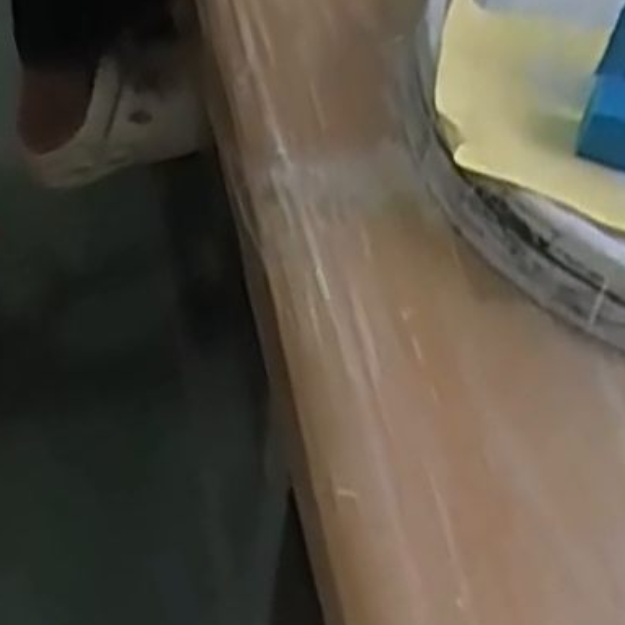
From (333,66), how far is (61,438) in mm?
798

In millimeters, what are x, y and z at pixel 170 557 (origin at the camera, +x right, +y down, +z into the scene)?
(-154, 266, 1251)

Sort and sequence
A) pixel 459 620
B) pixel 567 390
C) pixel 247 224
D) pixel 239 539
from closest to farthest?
pixel 459 620
pixel 567 390
pixel 247 224
pixel 239 539

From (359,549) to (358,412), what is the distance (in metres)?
0.050

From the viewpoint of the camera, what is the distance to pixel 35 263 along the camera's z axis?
4.899ft

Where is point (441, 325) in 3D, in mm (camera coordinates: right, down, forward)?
(48, 5, 438)

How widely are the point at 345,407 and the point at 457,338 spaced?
0.173 feet

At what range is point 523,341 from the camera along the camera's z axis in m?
0.439

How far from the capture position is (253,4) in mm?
547

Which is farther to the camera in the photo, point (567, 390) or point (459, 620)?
point (567, 390)

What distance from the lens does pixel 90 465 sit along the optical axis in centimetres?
124.0

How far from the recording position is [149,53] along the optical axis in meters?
1.166

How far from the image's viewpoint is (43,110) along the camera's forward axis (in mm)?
1157

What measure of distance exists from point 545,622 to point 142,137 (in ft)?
2.908

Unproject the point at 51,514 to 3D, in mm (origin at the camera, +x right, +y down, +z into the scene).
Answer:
(-289, 224, 1265)

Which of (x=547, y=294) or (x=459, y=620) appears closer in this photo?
(x=459, y=620)

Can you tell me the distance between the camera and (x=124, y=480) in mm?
1243

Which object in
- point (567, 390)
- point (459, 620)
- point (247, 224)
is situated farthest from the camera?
point (247, 224)

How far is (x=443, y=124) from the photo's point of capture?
0.445m

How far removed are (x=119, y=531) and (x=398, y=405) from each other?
2.964 ft

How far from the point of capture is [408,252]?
45.7cm

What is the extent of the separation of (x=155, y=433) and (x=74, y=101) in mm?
351

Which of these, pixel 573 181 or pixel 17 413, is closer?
pixel 573 181
